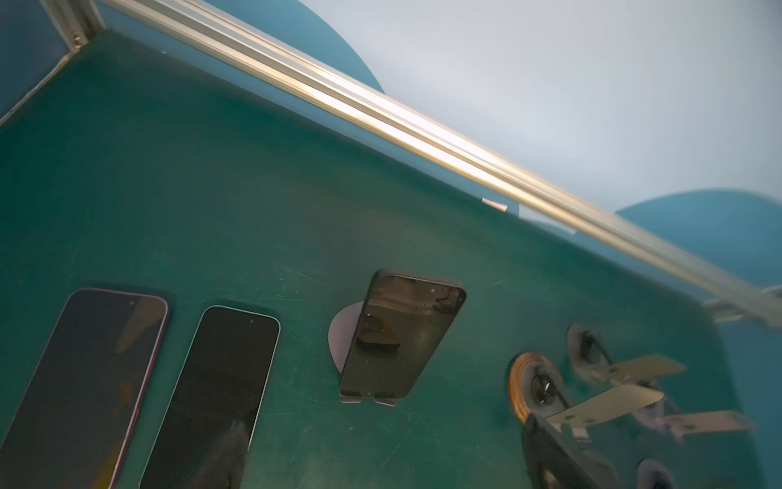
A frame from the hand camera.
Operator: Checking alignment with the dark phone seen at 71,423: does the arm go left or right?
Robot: left
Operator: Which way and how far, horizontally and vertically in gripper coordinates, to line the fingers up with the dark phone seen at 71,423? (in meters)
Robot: left by 0.24m / down by 0.10m
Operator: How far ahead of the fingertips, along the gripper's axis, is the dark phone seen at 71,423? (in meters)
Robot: approx. 0.08m
